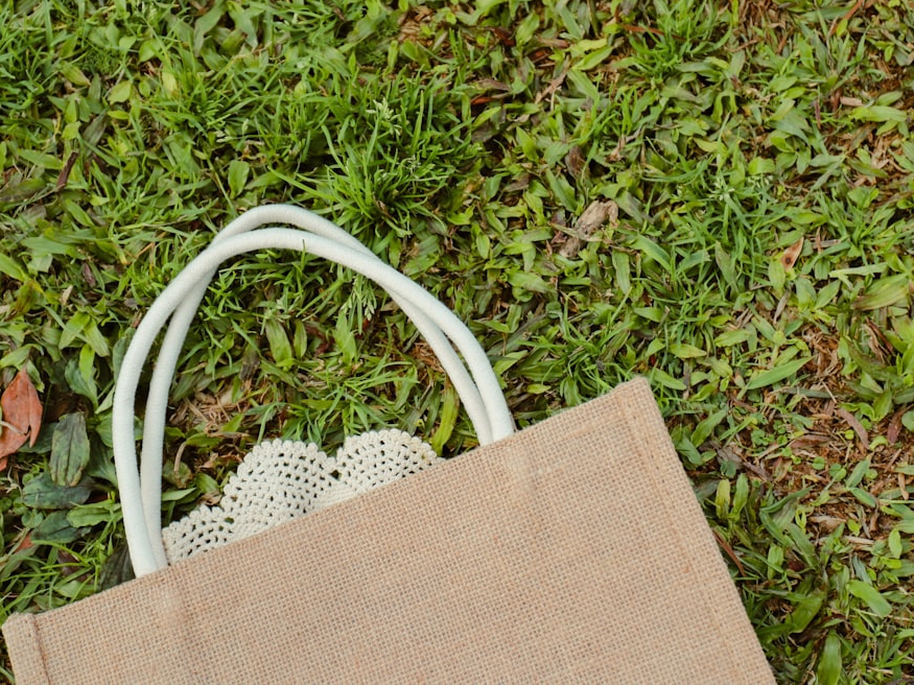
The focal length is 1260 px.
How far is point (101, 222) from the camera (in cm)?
70.6
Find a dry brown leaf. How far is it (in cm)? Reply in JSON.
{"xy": [17, 420], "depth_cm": 68.0}
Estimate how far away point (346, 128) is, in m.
0.695
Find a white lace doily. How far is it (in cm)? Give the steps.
Location: (295, 486)
Opposite edges: (163, 536), (420, 440)
Size in the image = sqrt((420 - 163)^2 + (536 - 440)^2) = 274 px
Actual size: about 14.0 cm
Distance from the camera = focal length * actual size / size in the image = 1260 * 14.0 / 274 = 64.4 cm
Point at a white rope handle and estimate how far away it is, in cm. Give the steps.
Location: (171, 348)
Opposite edges: (112, 423), (435, 298)
Size in the image = sqrt((435 - 112)^2 + (423 - 298)^2) = 346 px
Actual size: about 17.1 cm
Distance from the camera = focal length * actual size / size in the image = 1260 * 17.1 / 346 = 62.3 cm
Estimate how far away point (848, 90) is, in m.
0.719
